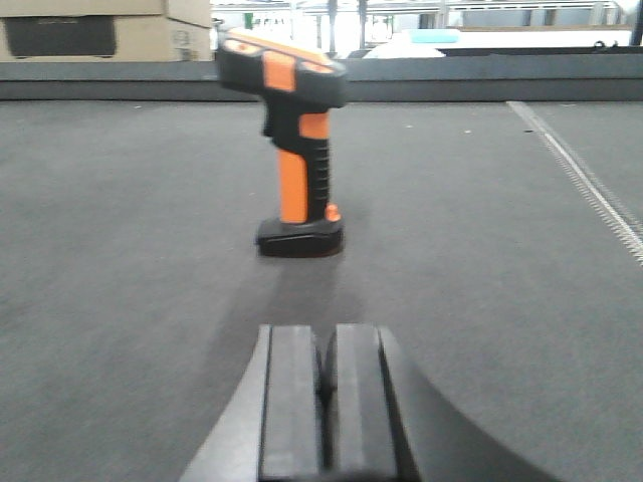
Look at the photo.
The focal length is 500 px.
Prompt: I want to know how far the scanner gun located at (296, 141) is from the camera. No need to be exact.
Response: 40cm

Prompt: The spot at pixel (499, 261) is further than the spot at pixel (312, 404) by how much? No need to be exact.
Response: 33cm

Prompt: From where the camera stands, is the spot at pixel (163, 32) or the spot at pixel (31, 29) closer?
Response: the spot at pixel (31, 29)

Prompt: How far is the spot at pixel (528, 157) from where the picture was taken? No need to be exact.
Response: 65cm

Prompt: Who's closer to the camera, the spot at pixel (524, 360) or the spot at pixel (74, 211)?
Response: the spot at pixel (524, 360)

